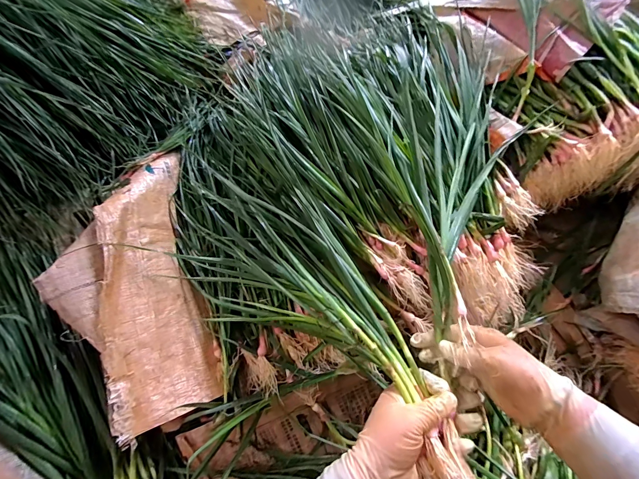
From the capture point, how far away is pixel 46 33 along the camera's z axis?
0.564 m

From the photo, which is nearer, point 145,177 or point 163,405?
point 163,405

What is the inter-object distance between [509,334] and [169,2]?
3.948 ft

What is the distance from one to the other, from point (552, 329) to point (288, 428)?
48.4 centimetres

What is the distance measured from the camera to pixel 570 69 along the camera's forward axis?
20.44 inches

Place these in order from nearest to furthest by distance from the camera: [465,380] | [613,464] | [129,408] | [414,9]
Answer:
[613,464], [465,380], [129,408], [414,9]

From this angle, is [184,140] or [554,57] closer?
[554,57]

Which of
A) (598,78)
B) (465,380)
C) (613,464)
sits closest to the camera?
(613,464)

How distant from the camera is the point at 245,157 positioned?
581 mm

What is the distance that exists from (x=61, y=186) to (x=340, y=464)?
64.8 centimetres

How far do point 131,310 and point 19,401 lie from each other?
228 mm

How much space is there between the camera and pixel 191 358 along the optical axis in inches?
20.22

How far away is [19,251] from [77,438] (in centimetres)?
34.3

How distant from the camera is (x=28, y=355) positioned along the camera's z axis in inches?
20.53

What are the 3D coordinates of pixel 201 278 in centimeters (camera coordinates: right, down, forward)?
(-20.7, 6.8, 53.9)

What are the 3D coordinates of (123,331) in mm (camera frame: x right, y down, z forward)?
(-300, 142, 471)

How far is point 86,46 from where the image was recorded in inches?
23.34

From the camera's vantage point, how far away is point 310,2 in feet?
2.984

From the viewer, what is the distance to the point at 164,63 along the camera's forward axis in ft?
2.273

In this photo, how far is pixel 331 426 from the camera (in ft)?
1.633

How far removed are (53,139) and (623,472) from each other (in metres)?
0.833

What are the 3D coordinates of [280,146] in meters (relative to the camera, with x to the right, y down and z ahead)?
(-0.061, -0.146, 0.483)

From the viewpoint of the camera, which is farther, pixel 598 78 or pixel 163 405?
pixel 598 78
